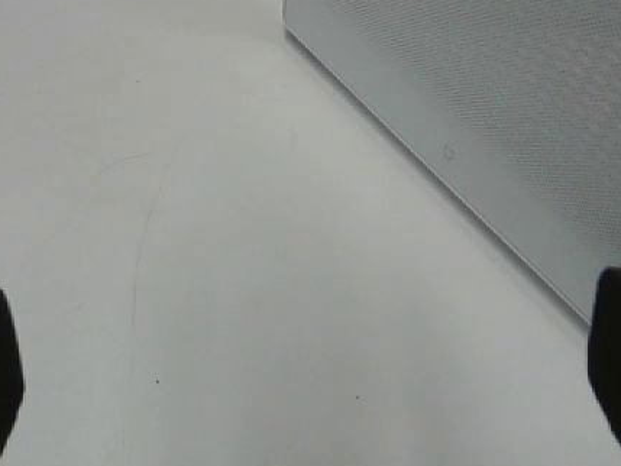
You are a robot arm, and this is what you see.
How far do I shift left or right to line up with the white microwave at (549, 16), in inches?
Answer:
4.5 inches right
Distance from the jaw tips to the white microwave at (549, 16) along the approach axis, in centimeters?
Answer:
23.2 centimeters
